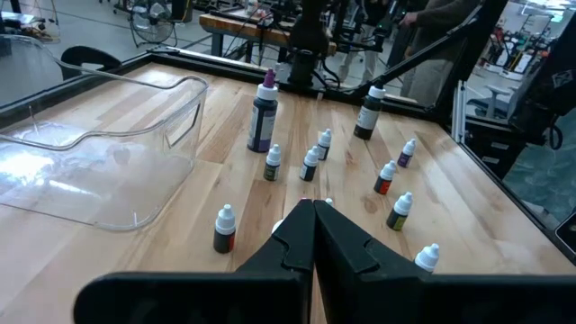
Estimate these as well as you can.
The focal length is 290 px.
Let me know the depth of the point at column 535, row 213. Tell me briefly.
Approximately 42.0 cm.
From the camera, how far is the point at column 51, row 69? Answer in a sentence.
I'd say 49.2 cm.
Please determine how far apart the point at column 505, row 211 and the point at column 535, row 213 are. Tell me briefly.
4.1 cm or so.
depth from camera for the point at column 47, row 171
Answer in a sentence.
The point at column 47, row 171 sits about 30.9 cm away.
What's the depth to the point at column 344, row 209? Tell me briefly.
Roughly 35.5 cm from the viewpoint.
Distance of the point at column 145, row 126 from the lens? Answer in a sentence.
It's roughly 43.4 cm from the lens.
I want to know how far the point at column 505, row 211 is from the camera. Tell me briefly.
42.6 cm.
